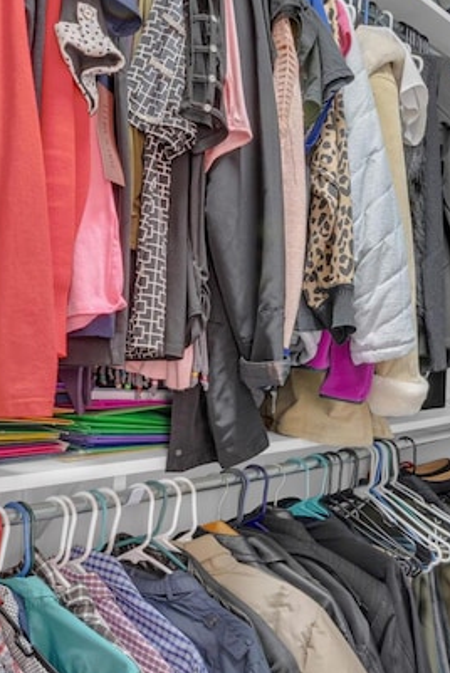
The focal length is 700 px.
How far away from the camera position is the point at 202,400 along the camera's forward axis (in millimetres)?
1210

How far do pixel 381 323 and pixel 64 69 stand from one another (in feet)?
2.21

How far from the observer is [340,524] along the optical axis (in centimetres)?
148

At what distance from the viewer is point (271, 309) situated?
3.52 ft

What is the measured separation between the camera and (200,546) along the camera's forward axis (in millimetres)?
1296

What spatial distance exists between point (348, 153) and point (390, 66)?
11.8 inches

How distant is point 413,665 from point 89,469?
0.74 meters

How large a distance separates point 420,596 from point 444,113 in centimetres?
108

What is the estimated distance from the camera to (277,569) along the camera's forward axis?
129 cm

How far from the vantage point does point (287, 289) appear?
3.73ft

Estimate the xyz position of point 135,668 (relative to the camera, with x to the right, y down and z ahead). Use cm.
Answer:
(-11, 42, 89)

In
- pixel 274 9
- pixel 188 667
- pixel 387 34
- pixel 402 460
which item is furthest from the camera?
pixel 402 460

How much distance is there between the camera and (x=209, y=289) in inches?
44.6

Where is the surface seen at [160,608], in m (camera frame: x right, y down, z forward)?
(-0.10, 0.43, 1.10)

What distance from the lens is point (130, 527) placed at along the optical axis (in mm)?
1468

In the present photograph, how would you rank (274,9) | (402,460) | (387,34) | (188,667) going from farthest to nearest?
(402,460)
(387,34)
(274,9)
(188,667)

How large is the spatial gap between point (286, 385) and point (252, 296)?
17.9 inches

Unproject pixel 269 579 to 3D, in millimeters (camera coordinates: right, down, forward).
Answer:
(78, 419, 1203)

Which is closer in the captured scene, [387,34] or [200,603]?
[200,603]

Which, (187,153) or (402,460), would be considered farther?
(402,460)

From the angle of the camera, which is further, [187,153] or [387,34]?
[387,34]

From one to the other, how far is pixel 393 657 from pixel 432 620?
0.27m

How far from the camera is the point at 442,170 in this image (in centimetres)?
155
